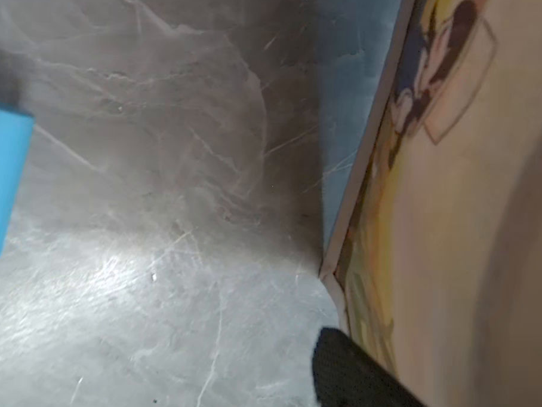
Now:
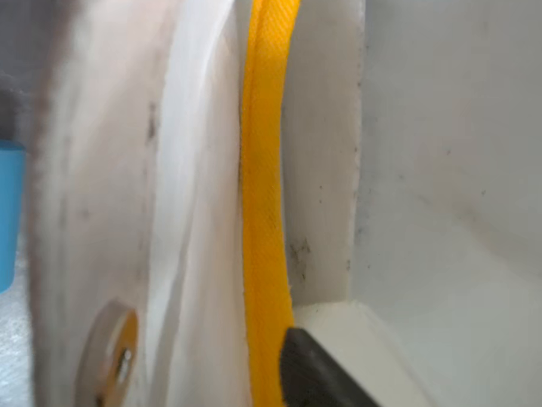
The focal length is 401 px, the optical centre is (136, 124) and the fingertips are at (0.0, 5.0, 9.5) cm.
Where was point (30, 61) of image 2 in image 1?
[53, 30]
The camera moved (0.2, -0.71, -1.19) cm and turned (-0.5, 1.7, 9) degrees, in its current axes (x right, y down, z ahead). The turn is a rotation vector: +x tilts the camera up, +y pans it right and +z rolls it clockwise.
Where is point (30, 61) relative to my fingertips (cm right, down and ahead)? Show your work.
In image 1: (53, 30)
Lens distortion: small
Corrected for the turn = (53, 30) rotated by (0.5, -1.7, -9) degrees = (26, 41)
Shift in y = 41 - 61 = -20 px
Pixels from centre = 41 - 124 = -83 px
Depth = (focal length * move down - pixels from centre * move ahead) / shift = (401 * (-0.71) - (-83) * (-1.19)) / (-20) = (-284.71 - 98.77) / (-20) = -383.48 / (-20) = 19.2 cm
Right of the camera ≈ -5.0 cm
Down from the camera ≈ -2.8 cm
Offset = (right, down, depth) - fingertips = (-5.0, -2.8, 19.2) - (0.0, 5.0, 9.5) = (-5.0, -7.8, 9.7) cm
Would the fingertips close on that exact spot? no
